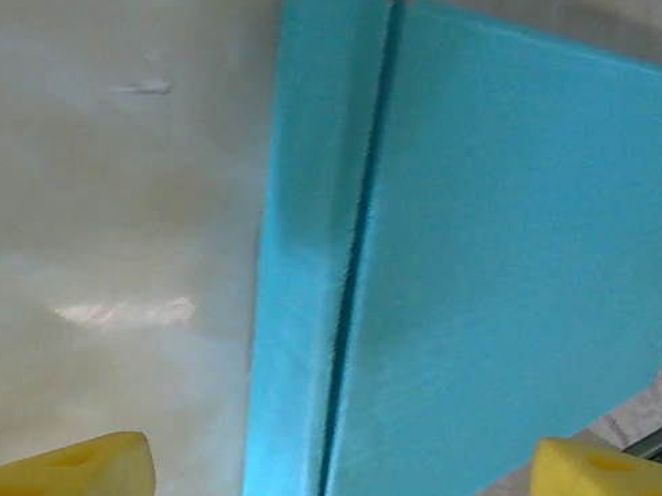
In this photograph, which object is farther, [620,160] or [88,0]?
[620,160]

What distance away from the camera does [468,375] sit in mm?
134

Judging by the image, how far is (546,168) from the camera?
4.89 inches

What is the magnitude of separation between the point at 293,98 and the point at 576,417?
162 mm

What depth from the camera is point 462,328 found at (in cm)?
12.4

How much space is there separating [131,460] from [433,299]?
0.218 ft

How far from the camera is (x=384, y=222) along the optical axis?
0.098 meters

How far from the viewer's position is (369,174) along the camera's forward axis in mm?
94

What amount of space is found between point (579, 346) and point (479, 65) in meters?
0.111

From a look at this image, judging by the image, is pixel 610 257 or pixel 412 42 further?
pixel 610 257

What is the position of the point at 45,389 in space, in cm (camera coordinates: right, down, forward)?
(-5.4, 2.6, 9.8)

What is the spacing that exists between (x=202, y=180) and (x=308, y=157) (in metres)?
0.023

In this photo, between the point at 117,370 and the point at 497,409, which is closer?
the point at 117,370

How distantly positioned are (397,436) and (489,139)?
0.231ft

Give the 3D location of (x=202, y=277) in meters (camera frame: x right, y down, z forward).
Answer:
(-0.027, 0.006, 0.111)

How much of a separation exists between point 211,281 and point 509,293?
7.3 cm

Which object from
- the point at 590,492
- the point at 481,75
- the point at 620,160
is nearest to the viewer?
the point at 590,492

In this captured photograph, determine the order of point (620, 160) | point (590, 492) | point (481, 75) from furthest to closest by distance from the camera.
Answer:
point (620, 160) → point (481, 75) → point (590, 492)

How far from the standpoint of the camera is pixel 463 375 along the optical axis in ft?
0.432

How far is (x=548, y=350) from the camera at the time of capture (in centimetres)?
15.7

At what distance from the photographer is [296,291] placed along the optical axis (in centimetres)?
10.4

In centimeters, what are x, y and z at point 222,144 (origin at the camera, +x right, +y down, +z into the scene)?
(-2.1, -2.0, 10.4)

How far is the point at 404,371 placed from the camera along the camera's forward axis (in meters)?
0.116
